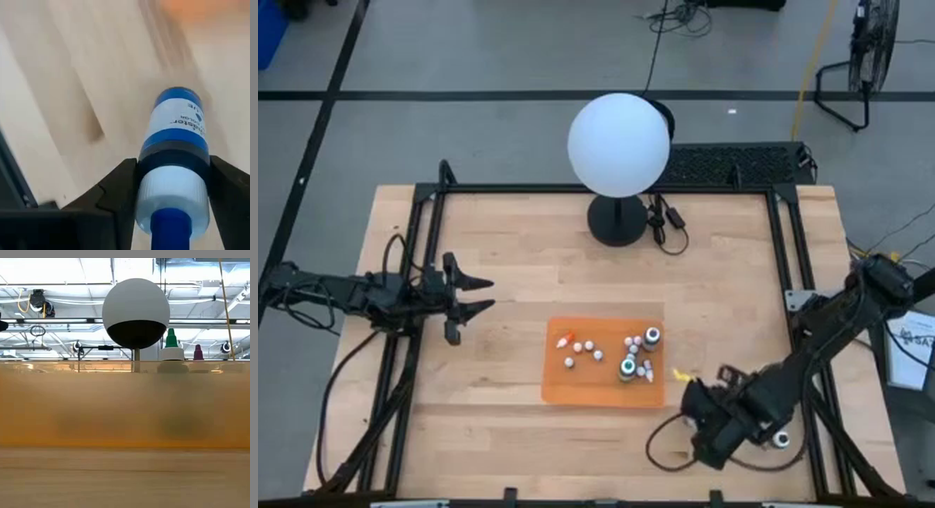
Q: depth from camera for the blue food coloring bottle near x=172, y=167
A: The range from the camera to the blue food coloring bottle near x=172, y=167 is 0.081 meters.
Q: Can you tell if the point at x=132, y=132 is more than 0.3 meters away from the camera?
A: No
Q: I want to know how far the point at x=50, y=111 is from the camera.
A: The estimated depth of the point at x=50, y=111 from the camera is 0.204 meters.
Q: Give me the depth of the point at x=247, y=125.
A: The point at x=247, y=125 appears at a camera distance of 0.164 meters.
